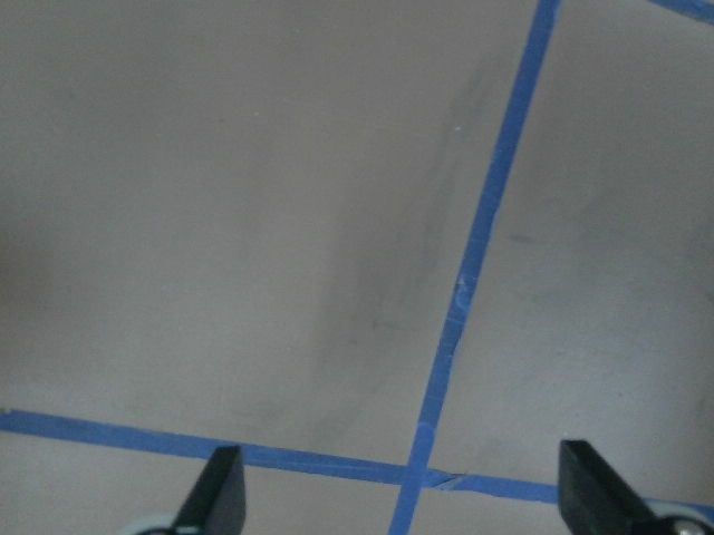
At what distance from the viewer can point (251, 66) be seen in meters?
0.21

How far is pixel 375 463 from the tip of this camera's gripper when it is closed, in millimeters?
89

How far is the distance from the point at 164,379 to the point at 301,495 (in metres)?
0.08

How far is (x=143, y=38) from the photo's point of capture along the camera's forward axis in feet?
0.65

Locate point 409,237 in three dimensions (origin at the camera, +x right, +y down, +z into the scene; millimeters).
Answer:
(22, -13, 228)

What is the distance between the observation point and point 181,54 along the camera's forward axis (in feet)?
0.66

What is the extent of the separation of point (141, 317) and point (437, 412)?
139mm

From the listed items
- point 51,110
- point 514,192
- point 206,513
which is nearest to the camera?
point 206,513

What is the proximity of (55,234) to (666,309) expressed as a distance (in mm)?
278

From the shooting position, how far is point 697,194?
24.7 centimetres

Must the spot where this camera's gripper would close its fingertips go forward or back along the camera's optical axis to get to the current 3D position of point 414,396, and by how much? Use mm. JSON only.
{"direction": "forward", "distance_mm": 80}

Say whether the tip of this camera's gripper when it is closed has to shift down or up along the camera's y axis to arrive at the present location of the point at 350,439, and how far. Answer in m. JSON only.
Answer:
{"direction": "down", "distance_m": 0.021}

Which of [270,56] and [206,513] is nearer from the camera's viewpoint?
[206,513]

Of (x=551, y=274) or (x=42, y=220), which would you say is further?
(x=551, y=274)

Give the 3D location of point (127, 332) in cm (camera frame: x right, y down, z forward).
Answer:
(-9.6, 2.7, 21.5)

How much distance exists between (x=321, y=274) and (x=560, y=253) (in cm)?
11.1

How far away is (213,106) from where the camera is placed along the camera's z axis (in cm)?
20.6

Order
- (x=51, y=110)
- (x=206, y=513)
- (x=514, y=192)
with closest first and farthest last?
(x=206, y=513)
(x=51, y=110)
(x=514, y=192)

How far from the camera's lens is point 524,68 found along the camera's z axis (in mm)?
224

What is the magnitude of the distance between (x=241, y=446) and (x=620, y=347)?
0.19m

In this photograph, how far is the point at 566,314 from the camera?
0.25 metres

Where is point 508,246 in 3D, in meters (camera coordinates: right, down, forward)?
(0.068, -0.009, 0.236)

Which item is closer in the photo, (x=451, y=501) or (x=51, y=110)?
(x=51, y=110)

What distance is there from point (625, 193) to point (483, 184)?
0.229ft

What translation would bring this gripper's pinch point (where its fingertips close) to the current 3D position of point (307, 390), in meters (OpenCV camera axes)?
(-0.035, -0.003, 0.071)

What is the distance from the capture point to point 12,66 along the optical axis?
7.58 inches

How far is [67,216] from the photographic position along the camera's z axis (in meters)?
0.20
